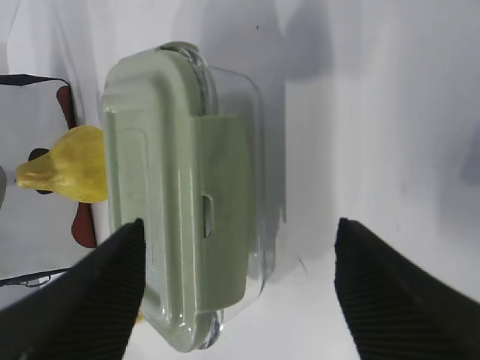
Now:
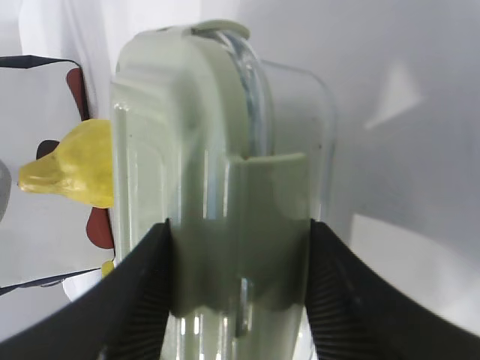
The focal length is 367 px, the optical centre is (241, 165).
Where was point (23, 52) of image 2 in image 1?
[10, 75]
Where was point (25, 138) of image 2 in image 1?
[18, 146]
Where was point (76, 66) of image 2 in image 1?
[66, 84]
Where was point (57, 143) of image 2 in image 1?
[47, 150]
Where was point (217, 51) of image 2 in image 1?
[179, 57]
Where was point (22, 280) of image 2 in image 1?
[11, 274]
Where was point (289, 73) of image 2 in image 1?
[234, 80]
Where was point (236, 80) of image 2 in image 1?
[188, 76]
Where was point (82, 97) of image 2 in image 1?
[70, 110]
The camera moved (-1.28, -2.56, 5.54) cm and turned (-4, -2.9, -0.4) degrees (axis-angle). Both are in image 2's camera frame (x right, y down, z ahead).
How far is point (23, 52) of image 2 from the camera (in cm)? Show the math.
In image 1: (10, 75)
Lens distortion: small
Without the rotation = (10, 75) rotated by (4, 2.9, 0.4) degrees = (32, 49)
Disparity in x = 32 - 23 = 9 px, too small to triangulate
Depth ≈ 82.3 cm
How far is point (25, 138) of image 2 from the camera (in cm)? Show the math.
In image 1: (18, 146)
Lens distortion: small
Without the rotation = (18, 146) rotated by (4, 2.9, 0.4) degrees = (42, 120)
Disparity in y = 120 - 138 = -18 px
Pixels from centre = 120 - 165 = -45 px
Depth = (focal length * move down - pixels from centre * move ahead) / disparity = (367 * (-2.56) - (-45) * 5.54) / (-18) = (-939.52 - (-249.3)) / (-18) = -690.22 / (-18) = 38.3 cm
